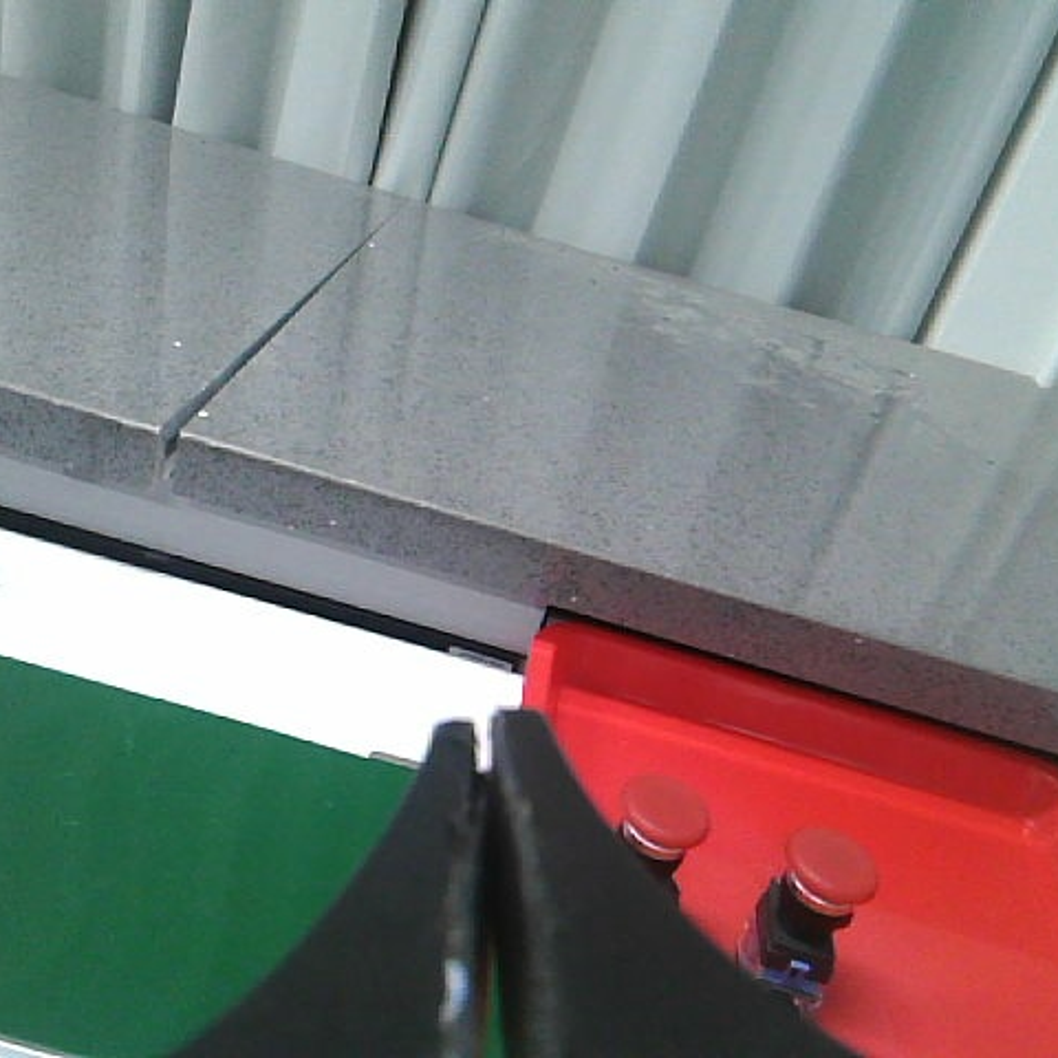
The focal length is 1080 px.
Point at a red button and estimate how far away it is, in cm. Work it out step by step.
Location: (666, 810)
Edges: (622, 792), (707, 835)
Apparent span = √((707 - 622)² + (835 - 792)²) = 95 px
Real span ≈ 3.8 cm
Distance from the camera = focal length · real span / apparent span = 1080 · 3.8 / 95 = 43.2 cm
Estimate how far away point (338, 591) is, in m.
0.625
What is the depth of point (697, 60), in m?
1.041
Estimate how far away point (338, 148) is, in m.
1.107
